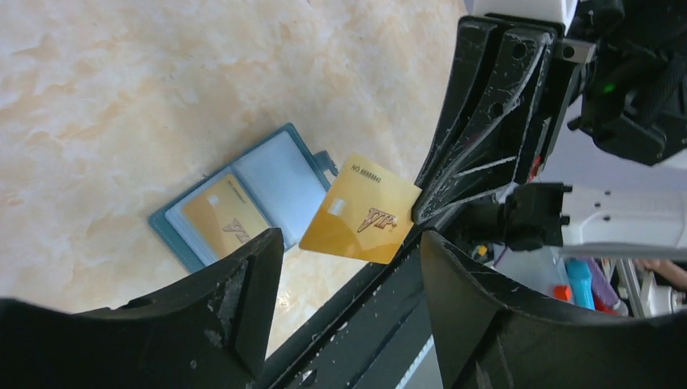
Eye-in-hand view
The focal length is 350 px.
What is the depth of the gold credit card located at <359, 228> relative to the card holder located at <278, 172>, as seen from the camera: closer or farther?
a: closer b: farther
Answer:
a
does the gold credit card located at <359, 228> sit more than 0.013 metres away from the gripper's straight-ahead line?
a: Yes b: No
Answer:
a
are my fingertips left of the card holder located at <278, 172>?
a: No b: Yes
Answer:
a
